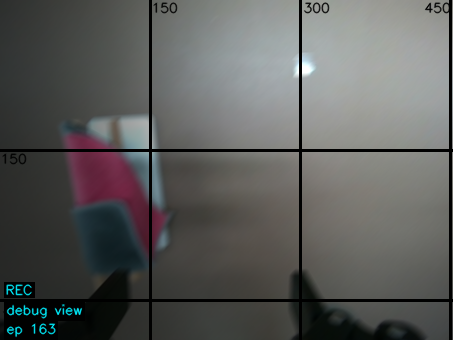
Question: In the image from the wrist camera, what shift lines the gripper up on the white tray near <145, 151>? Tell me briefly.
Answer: 13.4cm left and 7.1cm up.

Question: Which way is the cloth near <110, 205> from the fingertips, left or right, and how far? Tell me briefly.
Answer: I'd say 14.6cm left.

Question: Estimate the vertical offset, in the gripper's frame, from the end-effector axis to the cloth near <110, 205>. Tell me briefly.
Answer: Offset is 0.2cm up.

